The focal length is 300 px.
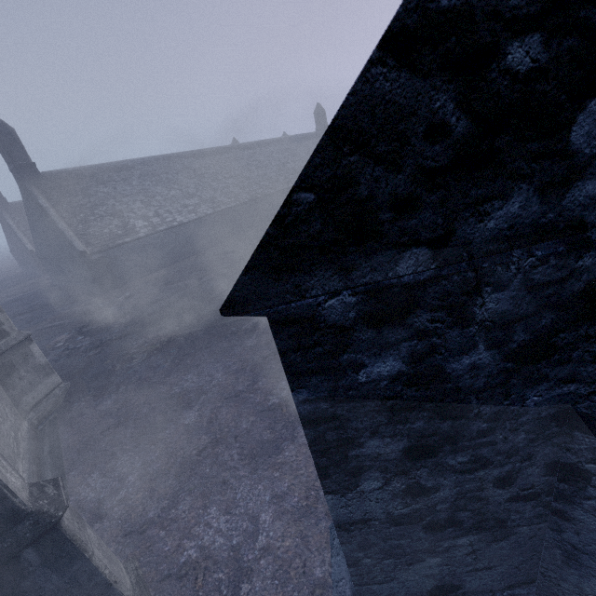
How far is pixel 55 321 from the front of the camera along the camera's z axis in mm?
18094

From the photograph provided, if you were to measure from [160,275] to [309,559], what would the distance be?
2192cm

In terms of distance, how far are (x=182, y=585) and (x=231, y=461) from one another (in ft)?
6.57

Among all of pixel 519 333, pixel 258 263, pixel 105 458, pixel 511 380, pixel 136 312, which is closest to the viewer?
pixel 258 263

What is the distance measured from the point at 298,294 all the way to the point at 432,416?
0.86 meters

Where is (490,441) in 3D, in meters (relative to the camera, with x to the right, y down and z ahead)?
(0.90, 0.68, 1.40)

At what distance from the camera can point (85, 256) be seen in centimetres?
2047

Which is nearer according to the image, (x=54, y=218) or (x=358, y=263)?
(x=358, y=263)

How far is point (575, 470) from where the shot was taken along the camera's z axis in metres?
1.44

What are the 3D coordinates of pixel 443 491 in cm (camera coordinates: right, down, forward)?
(76, 100, 155)

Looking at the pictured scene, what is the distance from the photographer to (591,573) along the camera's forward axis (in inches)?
65.0

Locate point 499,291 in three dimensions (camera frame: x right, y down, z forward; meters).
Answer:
(0.74, -0.02, 1.10)

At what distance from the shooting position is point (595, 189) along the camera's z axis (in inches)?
38.4

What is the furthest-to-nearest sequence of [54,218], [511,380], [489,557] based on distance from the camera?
[54,218]
[489,557]
[511,380]

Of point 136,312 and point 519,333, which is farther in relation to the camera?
point 136,312

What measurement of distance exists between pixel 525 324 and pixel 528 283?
0.57 ft

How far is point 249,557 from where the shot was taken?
459cm

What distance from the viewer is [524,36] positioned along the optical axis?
769 mm

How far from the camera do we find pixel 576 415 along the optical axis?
4.33ft

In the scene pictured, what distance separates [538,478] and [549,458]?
148 millimetres

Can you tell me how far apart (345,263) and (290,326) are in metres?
0.33

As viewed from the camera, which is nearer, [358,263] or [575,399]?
[358,263]

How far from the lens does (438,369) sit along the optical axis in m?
1.24
